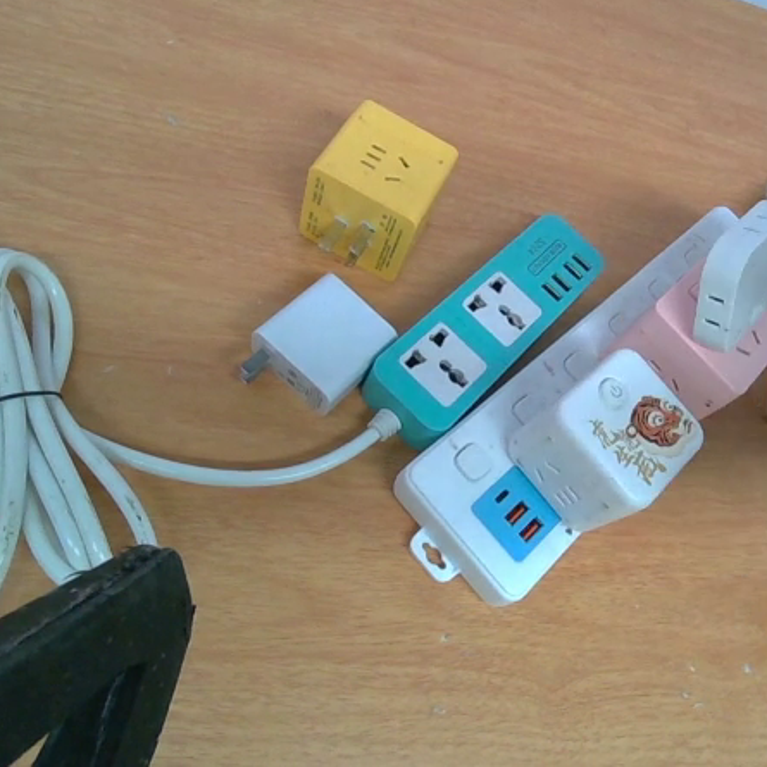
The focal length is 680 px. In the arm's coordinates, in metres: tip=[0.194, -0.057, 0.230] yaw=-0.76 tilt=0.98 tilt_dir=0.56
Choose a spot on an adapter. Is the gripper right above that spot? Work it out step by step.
Adapter: at (457, 352)
Going straight down, the gripper lands at: (300, 659)
Error right in the image ≈ 0.054 m
Error up in the image ≈ 0.140 m
Image right, in the arm's axes = (cos(yaw), sin(yaw)) = (cos(-0.76), sin(-0.76)) = (0.725, -0.689)
Image up, in the arm's axes = (-sin(yaw), cos(yaw)) = (0.689, 0.725)
Move = error right × image right + error up × image up = 0.054 × (0.725, -0.689) + 0.140 × (0.689, 0.725) = (0.136, 0.064) m
New position = tip + move = (0.194, -0.057) + (0.136, 0.064) = (0.330, 0.007) m
Distance to move = √(0.136² + 0.064²) = 0.150 m
Lined up (within 0.02 m)? 0.150 ≥ 0.02, so no
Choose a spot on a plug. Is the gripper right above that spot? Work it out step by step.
Plug: at (326, 336)
Going straight down, the gripper lands at: (300, 659)
Error right in the image ≈ -0.009 m, after correcting for the viewing angle (in raw pixels, the point is right of the landing spot)
Error up in the image ≈ 0.139 m
Image right, in the arm's axes = (cos(yaw), sin(yaw)) = (cos(-0.76), sin(-0.76)) = (0.725, -0.689)
Image up, in the arm's axes = (-sin(yaw), cos(yaw)) = (0.689, 0.725)
Move = error right × image right + error up × image up = -0.009 × (0.725, -0.689) + 0.139 × (0.689, 0.725) = (0.089, 0.107) m
New position = tip + move = (0.194, -0.057) + (0.089, 0.107) = (0.283, 0.050) m
Distance to move = √(0.089² + 0.107²) = 0.139 m
Lined up (within 0.02 m)? 0.139 ≥ 0.02, so no
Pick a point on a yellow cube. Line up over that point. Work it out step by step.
Yellow cube: at (376, 180)
Going straight down, the gripper lands at: (300, 659)
Error right in the image ≈ 0.001 m
Error up in the image ≈ 0.212 m
Image right, in the arm's axes = (cos(yaw), sin(yaw)) = (cos(-0.76), sin(-0.76)) = (0.725, -0.689)
Image up, in the arm's axes = (-sin(yaw), cos(yaw)) = (0.689, 0.725)
Move = error right × image right + error up × image up = 0.001 × (0.725, -0.689) + 0.212 × (0.689, 0.725) = (0.147, 0.153) m
New position = tip + move = (0.194, -0.057) + (0.147, 0.153) = (0.341, 0.096) m
Distance to move = √(0.147² + 0.153²) = 0.212 m
Lined up already (within 0.02 m)? 0.212 ≥ 0.02, so no
